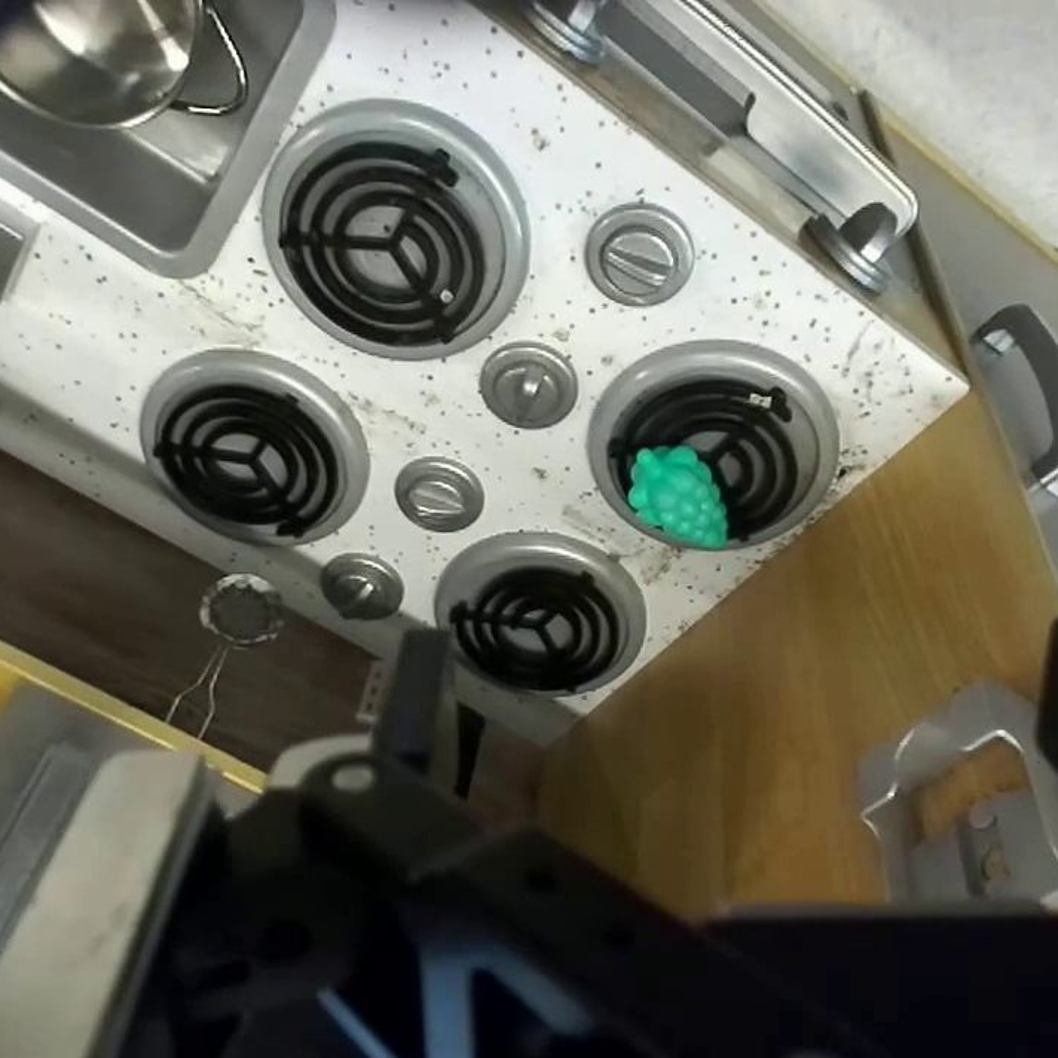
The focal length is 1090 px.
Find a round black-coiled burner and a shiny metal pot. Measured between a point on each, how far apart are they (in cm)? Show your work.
Round black-coiled burner: pixel (382, 247), depth ≈ 54.7 cm
Shiny metal pot: pixel (85, 61), depth ≈ 53.1 cm
Gap across the image ≈ 16.6 cm
Depth gap = 54.7 - 53.1 = 1.6 cm
Total distance = √(gap across the image² + depth gap²) = √(16.6² + 1.6²) = 16.7 cm
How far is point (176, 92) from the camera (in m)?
0.526
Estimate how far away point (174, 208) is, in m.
0.558
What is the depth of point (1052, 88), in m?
1.015
